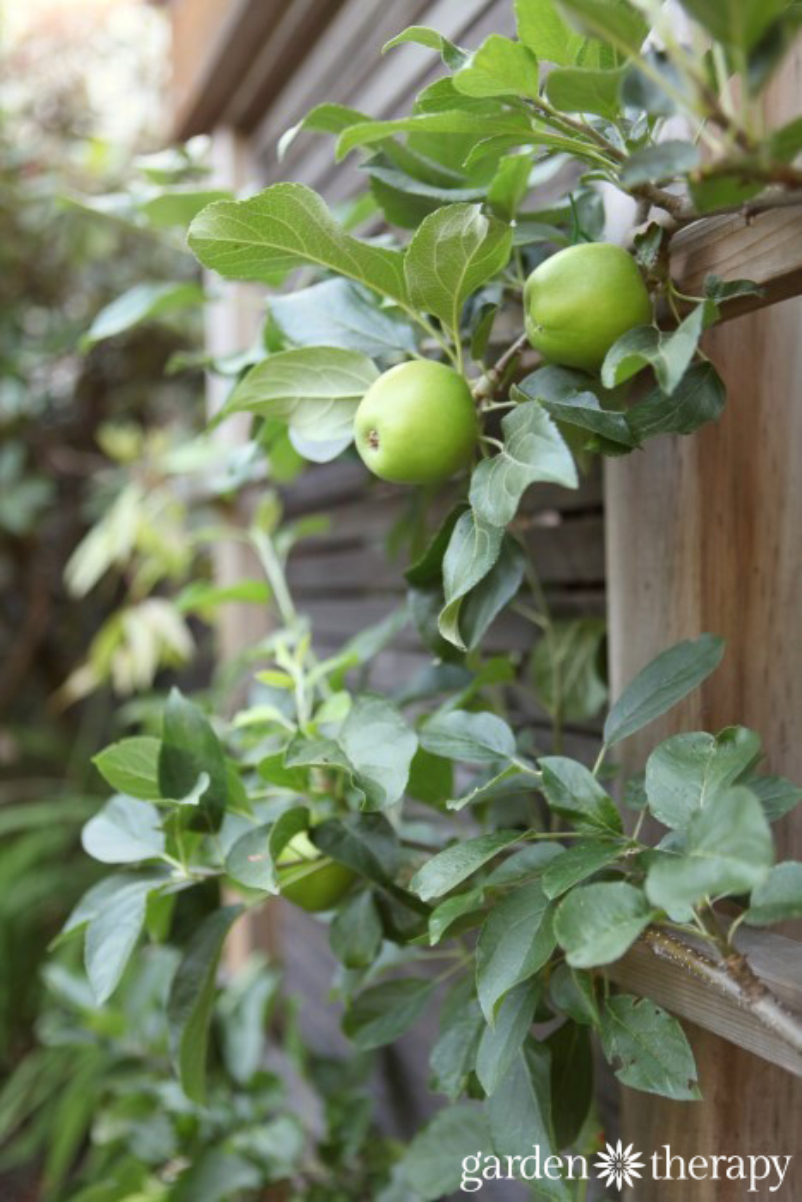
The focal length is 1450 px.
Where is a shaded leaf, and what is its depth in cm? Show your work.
Position in the image: (289, 241)
Opposite edges: (193, 222), (402, 265)
Span in the image = sqrt((402 - 193)^2 + (265 - 222)^2) = 213 px
Real span ≈ 8.7 cm
Depth = focal length * real span / span in the image = 1450 * 8.7 / 213 = 59.2 cm
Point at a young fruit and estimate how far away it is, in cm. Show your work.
Position in the image: (584, 303)
Opposite edges: (538, 349), (631, 256)
Span in the image = sqrt((631 - 538)^2 + (349 - 256)^2) = 132 px
Real span ≈ 5.1 cm
Depth = focal length * real span / span in the image = 1450 * 5.1 / 132 = 56.0 cm
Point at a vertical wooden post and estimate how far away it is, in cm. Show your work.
Position in the image: (232, 560)
Opposite edges: (225, 127), (246, 959)
Span in the image = sqrt((246 - 225)^2 + (959 - 127)^2) = 832 px
Real span ≈ 72.9 cm
Depth = focal length * real span / span in the image = 1450 * 72.9 / 832 = 127.0 cm
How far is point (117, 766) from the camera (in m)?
0.666
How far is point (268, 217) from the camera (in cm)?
58.6
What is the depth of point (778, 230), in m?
0.546
